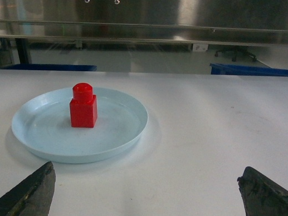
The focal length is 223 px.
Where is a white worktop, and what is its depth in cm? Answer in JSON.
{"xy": [196, 166], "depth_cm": 28.1}
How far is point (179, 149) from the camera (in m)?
0.305
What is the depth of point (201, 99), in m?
0.445
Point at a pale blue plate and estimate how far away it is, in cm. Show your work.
Position in the image: (46, 137)
Edge pixels: (11, 128), (147, 123)
Apparent size = √((147 − 11)² + (128 − 123)²) = 136 px
Real size ≈ 18.1 cm
Distance = focal length × real size ÷ apparent size = 223 × 18.1 ÷ 136 = 29.7 cm
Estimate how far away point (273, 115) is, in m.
0.399
